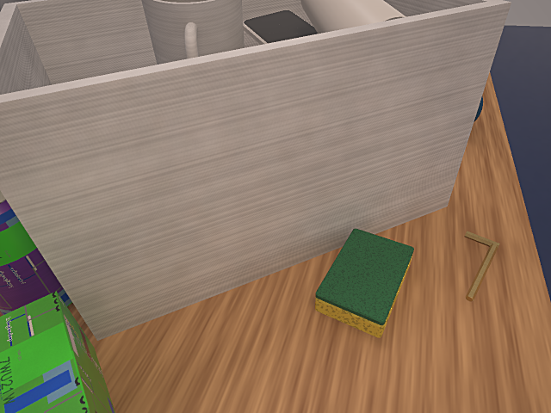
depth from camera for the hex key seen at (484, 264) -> It's about 376 mm away.
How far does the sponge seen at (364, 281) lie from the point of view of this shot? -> 342 mm.
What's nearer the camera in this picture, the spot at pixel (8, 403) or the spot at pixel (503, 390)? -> It looks like the spot at pixel (8, 403) is nearer.
